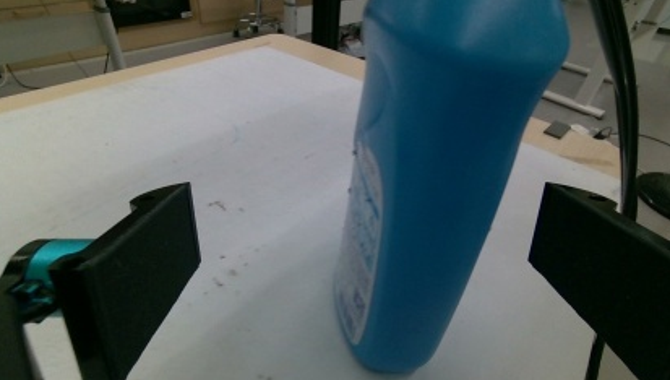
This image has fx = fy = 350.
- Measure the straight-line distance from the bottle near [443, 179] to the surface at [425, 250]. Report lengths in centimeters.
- 2.9 centimeters
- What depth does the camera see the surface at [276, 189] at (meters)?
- 0.284 meters
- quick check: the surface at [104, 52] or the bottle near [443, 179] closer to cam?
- The bottle near [443, 179]
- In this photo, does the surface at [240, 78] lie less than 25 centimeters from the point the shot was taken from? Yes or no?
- No
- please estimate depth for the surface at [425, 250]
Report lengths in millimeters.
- 120 millimeters
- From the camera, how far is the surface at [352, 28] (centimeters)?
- 225.3 centimeters
